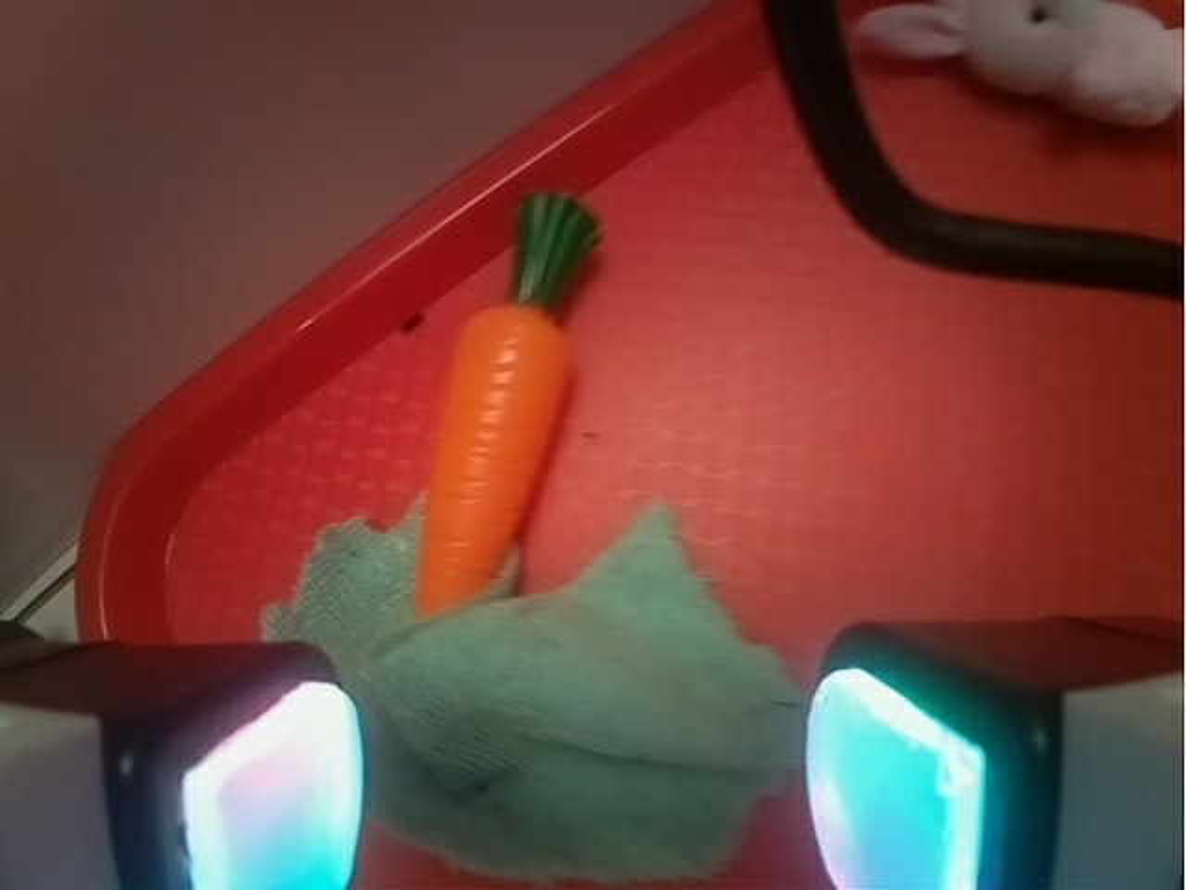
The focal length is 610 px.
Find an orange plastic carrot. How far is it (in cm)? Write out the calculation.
Pixel: (493, 445)
Edges: (446, 393), (560, 418)
Size in the image = √((560 − 446)² + (418 − 393)²) = 117 px
Real size ≈ 2.8 cm
Distance = focal length × real size ÷ size in the image = 610 × 2.8 ÷ 117 = 14.6 cm
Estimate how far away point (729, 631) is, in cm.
14.0
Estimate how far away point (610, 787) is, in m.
0.131
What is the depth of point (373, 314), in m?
0.171
